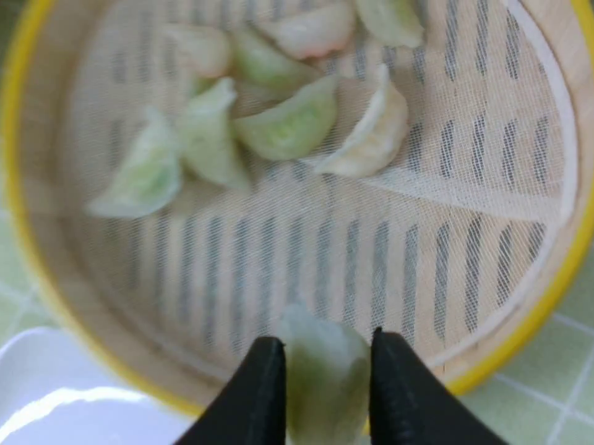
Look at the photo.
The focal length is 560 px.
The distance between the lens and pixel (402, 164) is 263 mm.
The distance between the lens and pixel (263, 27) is 277 mm.
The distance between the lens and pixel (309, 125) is 261 mm.
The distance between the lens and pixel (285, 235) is 282 mm.
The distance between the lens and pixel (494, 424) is 279 mm.
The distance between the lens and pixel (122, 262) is 283 mm.
